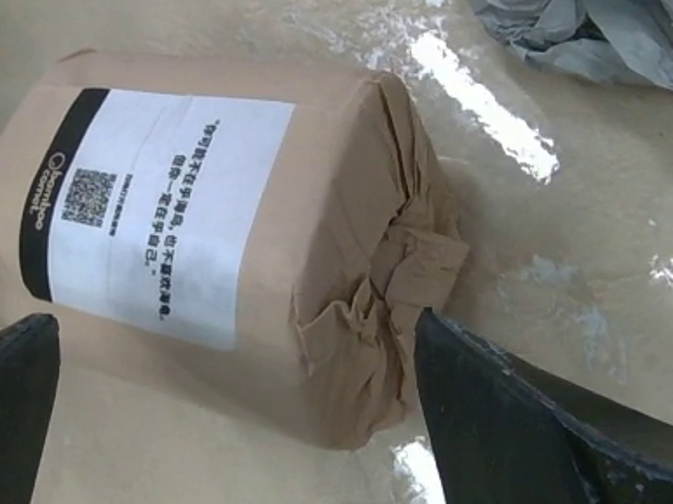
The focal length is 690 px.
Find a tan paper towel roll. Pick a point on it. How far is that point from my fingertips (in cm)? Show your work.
Where the fingertips would meet: at (234, 327), depth ~ 14.9 cm
Tan paper towel roll: at (232, 232), depth ~ 15.4 cm
Forward = object depth - fingertip depth = 15.4 - 14.9 = 0.5 cm
Right of the fingertips ~ 0.0 cm
Down from the fingertips ~ -2.0 cm
Straight-line distance = sqrt(forward**2 + right**2 + down**2) = sqrt(0.5**2 + 0.0**2 + (-2.0)**2) = 2.1 cm
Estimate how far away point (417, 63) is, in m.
0.25
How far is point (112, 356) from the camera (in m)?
0.19
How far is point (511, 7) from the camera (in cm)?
19.0
